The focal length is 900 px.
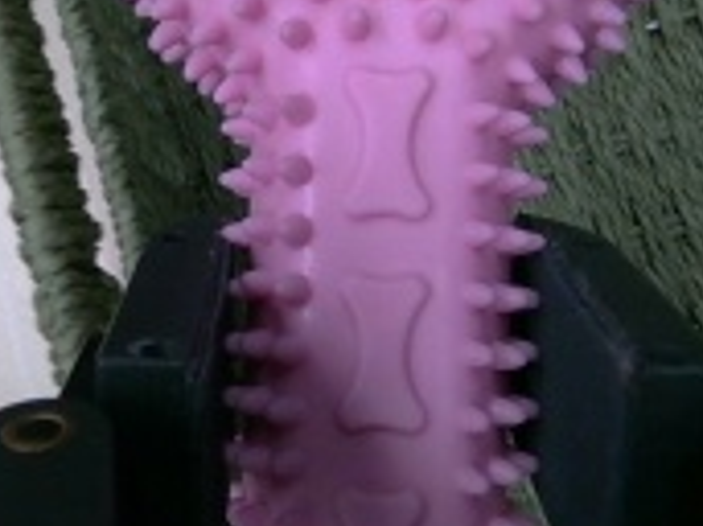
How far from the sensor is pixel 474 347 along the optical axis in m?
0.074

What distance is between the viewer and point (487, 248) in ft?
0.245

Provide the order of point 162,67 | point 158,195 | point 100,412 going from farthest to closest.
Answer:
point 162,67 → point 158,195 → point 100,412

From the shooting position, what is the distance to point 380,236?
2.88 inches

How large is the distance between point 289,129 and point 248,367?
0.021 metres

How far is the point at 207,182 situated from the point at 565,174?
94 mm

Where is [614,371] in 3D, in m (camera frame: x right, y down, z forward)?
(0.020, 0.008, 0.071)

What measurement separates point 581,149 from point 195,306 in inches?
6.97

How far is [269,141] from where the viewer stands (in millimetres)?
75

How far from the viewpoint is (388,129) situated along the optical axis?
7.2cm

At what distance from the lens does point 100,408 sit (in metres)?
0.068

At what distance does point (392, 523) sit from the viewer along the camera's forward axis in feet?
0.239

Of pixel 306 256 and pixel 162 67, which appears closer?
pixel 306 256

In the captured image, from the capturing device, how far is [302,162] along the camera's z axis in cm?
7.3

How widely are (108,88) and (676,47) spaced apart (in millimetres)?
146

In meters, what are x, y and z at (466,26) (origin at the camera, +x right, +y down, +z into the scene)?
(0.009, -0.019, 0.073)

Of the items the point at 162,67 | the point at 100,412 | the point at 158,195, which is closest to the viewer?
the point at 100,412

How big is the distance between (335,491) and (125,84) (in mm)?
142

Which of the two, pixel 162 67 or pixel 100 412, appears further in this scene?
pixel 162 67

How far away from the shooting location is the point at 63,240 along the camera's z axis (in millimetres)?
123

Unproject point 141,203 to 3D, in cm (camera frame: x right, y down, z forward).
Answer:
(-4.2, -1.2, 17.8)

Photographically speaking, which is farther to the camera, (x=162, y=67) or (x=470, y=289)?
(x=162, y=67)
